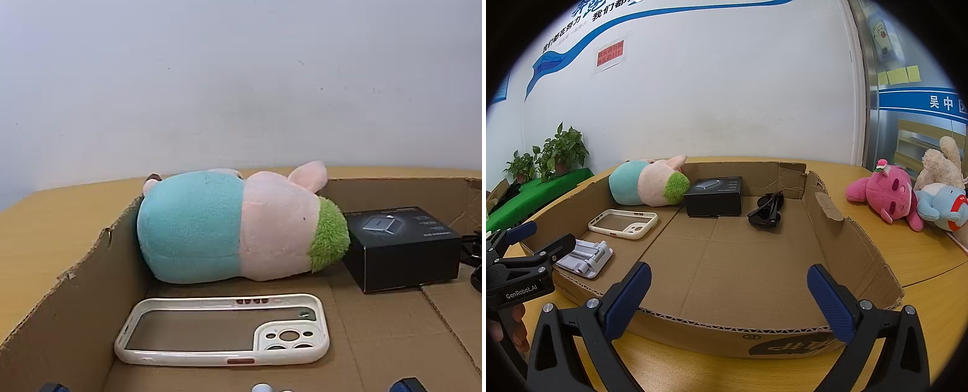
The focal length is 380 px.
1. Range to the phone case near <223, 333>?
About 25.9 cm.
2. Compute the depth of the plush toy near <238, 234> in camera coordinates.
About 30.0 cm.
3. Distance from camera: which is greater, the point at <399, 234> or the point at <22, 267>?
The point at <22, 267>.
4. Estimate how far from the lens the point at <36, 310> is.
About 15.6 cm.
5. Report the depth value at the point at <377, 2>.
About 80.9 cm.
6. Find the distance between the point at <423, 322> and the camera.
About 25.9 cm.
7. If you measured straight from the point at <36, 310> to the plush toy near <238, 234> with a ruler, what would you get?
About 17.5 cm.
